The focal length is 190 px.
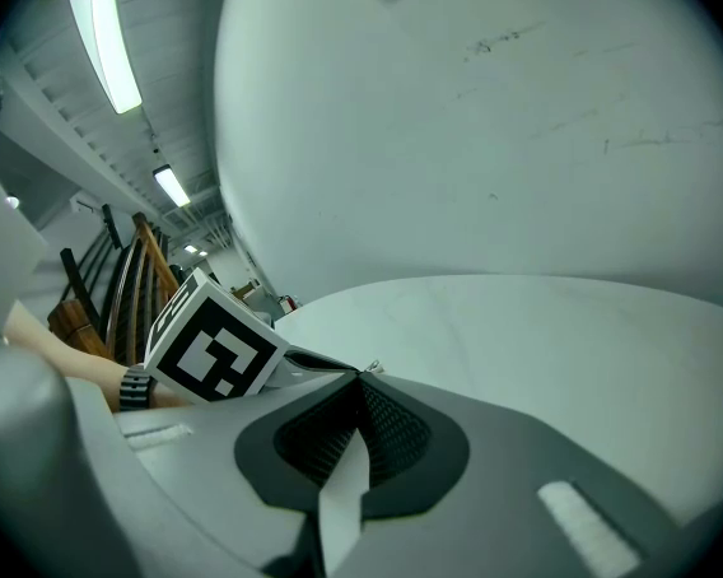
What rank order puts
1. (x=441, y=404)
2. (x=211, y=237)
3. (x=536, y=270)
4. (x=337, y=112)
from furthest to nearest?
(x=211, y=237) > (x=337, y=112) > (x=536, y=270) > (x=441, y=404)

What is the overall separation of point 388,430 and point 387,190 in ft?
1.211

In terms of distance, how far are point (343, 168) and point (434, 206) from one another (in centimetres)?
23.8

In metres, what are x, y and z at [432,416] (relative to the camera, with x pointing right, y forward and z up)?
(0.027, 0.064, -0.049)

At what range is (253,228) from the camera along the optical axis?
5.190ft

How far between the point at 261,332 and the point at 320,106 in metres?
0.474

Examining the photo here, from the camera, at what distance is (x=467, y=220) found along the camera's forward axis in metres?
0.262

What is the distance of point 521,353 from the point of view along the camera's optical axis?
0.155 meters

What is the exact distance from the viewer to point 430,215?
0.306 metres

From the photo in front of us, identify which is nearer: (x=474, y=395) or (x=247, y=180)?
(x=474, y=395)

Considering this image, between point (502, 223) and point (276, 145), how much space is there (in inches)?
27.81

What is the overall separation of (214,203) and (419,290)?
4.312 metres

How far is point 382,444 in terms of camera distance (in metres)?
0.083

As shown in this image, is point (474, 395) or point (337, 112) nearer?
point (474, 395)

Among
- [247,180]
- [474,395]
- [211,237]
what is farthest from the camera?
[211,237]

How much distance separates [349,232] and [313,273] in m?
0.480

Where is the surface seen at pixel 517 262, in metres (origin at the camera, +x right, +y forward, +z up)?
(0.227, 0.233, 0.037)

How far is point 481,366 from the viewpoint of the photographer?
0.169 m

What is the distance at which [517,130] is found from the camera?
143 millimetres

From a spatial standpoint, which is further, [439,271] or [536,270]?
[439,271]

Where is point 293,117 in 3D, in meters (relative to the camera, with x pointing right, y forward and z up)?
(-0.185, 0.396, 0.459)

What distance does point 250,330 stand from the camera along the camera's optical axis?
4.34 inches

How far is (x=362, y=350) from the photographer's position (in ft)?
0.906
